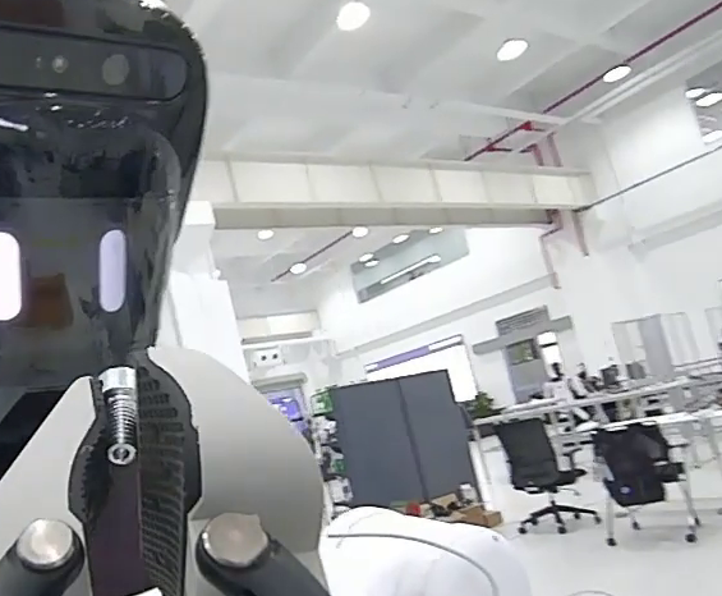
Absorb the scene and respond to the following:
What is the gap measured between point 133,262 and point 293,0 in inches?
183.85

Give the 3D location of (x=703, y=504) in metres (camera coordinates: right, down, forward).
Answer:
(1.870, 1.159, 3.826)

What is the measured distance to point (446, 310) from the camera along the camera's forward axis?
259.60 inches

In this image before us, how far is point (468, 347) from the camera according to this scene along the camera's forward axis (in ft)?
21.124

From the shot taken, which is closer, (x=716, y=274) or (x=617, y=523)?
(x=617, y=523)

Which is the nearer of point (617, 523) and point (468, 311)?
point (617, 523)

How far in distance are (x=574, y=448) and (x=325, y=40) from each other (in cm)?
329.1

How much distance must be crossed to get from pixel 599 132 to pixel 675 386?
3364mm

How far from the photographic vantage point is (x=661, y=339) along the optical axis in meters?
5.498

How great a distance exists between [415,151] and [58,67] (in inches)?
261.70

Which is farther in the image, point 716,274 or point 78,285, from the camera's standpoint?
point 716,274

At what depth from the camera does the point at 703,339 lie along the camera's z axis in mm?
5741

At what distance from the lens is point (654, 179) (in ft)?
21.637

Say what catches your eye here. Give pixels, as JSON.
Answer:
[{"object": "small silver pin", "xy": [115, 417]}]

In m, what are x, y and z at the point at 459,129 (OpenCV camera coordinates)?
(0.841, -1.558, 6.545)

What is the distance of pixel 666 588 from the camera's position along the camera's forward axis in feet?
10.322

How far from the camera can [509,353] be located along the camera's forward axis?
20.969 ft

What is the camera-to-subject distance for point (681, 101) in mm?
6484
